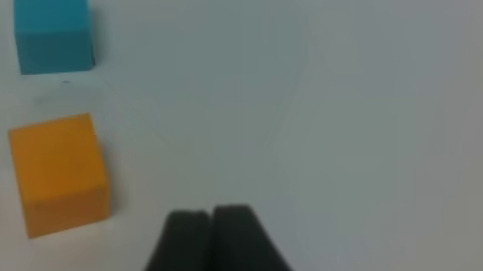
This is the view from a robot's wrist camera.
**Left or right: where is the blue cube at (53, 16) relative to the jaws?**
left

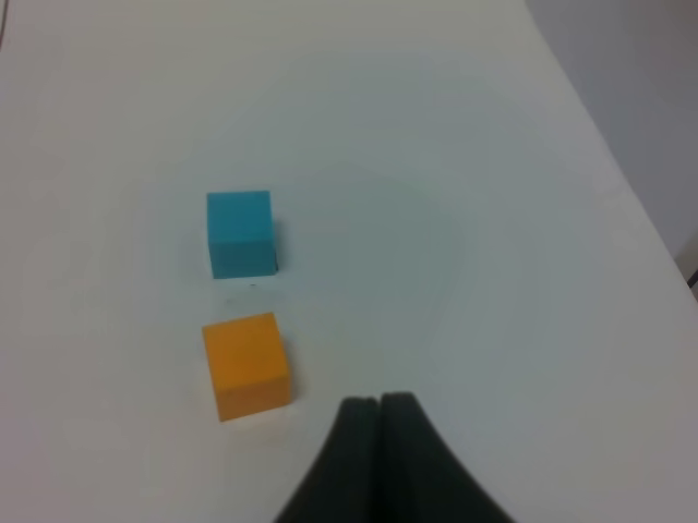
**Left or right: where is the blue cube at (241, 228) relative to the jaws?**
left

